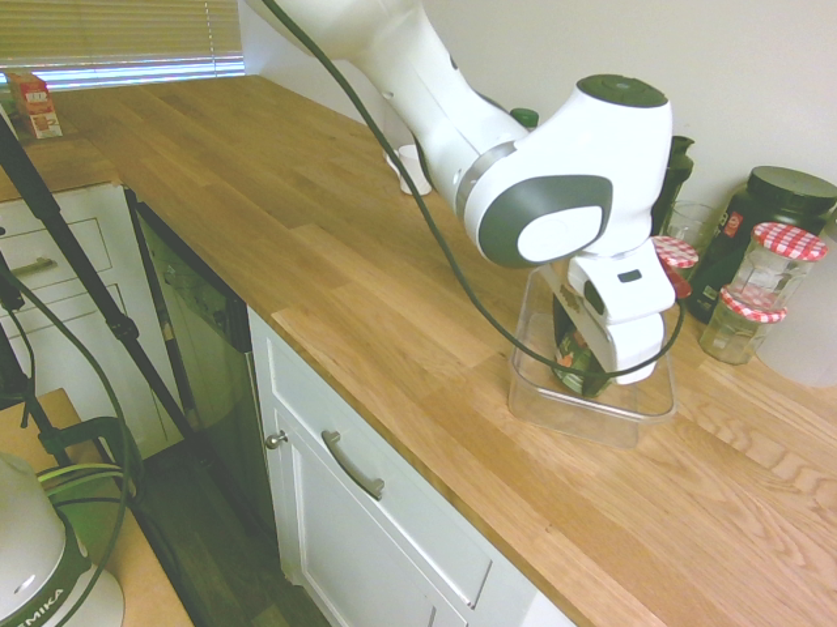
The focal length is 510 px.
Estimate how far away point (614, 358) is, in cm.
47.1
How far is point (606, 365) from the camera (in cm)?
50.3
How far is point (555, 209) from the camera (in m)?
0.374
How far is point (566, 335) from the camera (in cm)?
63.0
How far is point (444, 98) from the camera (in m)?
0.426
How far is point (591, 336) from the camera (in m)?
0.521
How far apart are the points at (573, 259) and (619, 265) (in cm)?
4.0
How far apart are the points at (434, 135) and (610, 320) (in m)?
0.222
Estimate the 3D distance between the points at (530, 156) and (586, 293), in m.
0.147
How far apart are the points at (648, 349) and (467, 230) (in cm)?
19.8
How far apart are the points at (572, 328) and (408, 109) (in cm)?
33.7
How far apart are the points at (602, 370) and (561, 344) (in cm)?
9.5
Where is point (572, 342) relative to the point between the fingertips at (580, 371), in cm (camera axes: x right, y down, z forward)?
-0.6, -3.5, 1.1
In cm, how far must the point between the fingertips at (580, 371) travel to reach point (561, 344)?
4.0
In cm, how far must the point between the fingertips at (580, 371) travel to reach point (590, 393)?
4.3
